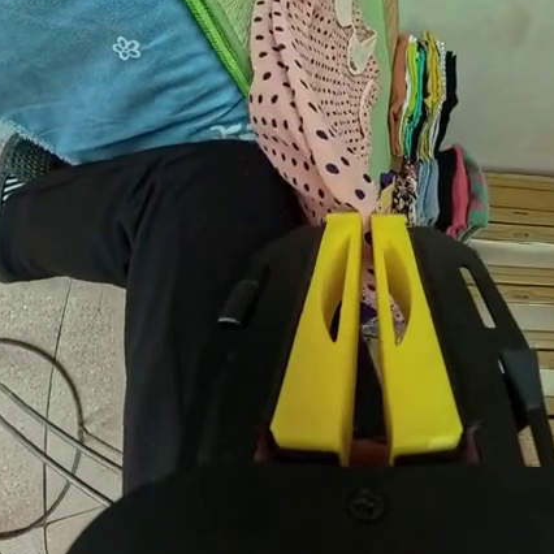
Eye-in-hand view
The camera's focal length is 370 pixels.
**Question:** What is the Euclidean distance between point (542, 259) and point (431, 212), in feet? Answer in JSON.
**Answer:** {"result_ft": 3.7}

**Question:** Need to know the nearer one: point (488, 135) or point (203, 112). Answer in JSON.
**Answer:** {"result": "point (203, 112)"}

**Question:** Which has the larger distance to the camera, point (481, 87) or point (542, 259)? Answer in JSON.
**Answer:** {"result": "point (542, 259)"}

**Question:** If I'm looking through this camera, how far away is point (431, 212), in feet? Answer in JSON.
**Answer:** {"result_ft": 6.9}

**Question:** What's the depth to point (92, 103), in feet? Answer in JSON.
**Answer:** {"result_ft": 1.4}

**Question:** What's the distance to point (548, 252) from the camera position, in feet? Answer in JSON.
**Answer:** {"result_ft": 7.5}

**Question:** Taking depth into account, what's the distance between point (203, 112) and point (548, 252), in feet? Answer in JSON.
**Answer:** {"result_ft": 9.3}

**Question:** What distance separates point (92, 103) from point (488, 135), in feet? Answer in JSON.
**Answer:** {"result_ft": 8.5}

